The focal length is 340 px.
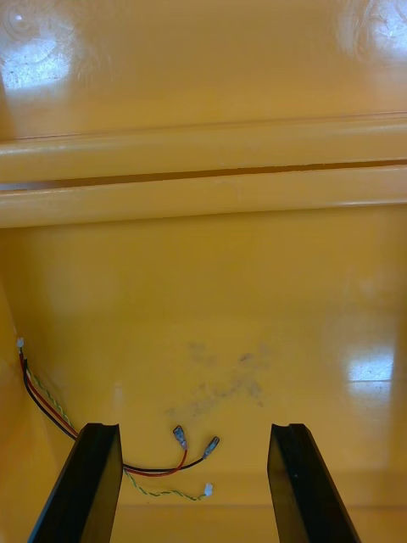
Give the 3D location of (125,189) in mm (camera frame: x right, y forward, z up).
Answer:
(-28, 134, 33)

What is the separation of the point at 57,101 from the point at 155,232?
3.51 inches

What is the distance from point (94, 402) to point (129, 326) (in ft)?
0.246

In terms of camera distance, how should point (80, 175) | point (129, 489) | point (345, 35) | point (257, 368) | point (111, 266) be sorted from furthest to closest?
1. point (129, 489)
2. point (257, 368)
3. point (111, 266)
4. point (345, 35)
5. point (80, 175)

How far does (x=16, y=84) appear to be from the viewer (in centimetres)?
17.9

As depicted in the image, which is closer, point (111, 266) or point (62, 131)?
point (62, 131)

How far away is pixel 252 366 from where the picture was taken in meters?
0.238

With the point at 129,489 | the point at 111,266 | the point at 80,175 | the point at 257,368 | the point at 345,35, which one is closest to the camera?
the point at 80,175

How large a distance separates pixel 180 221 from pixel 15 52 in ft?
0.407

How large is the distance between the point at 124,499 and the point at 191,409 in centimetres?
12.1

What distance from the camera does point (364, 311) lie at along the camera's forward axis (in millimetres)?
220

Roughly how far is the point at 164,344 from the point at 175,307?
30 millimetres

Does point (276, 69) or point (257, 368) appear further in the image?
point (257, 368)

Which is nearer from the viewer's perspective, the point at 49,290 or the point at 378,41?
the point at 378,41

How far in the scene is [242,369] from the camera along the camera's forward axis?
0.239 metres

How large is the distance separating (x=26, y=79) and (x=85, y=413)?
23.0cm

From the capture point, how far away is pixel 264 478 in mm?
276

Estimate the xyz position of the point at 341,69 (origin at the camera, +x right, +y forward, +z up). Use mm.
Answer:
(75, 171, 104)

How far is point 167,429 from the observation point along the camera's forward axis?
262mm

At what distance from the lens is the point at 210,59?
0.563 feet

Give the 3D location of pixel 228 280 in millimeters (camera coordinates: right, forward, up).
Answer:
(21, 215, -6)

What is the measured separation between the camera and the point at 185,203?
13.5cm

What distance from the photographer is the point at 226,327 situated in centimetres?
22.8
